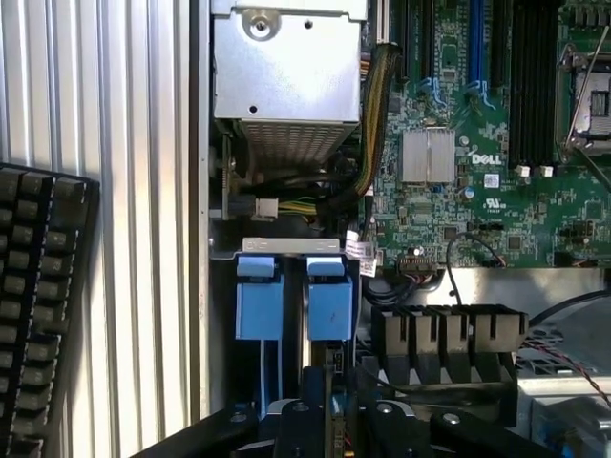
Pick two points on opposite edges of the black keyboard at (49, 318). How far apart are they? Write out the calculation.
True size ≈ 21.1 cm
Edges: (49, 173), (49, 436)
Size in pixels = 436 - 173 = 263 px
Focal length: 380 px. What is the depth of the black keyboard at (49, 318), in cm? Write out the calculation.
Distance from the camera = focal length · true size / size in pixels = 380 · 21.1 / 263 = 30.5 cm
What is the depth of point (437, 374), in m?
0.24
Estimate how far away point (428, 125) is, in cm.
30.9
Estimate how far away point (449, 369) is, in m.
0.24
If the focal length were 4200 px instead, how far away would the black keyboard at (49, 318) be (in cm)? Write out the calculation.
Distance from the camera = focal length · true size / size in pixels = 4200 · 21.1 / 263 = 337.0 cm
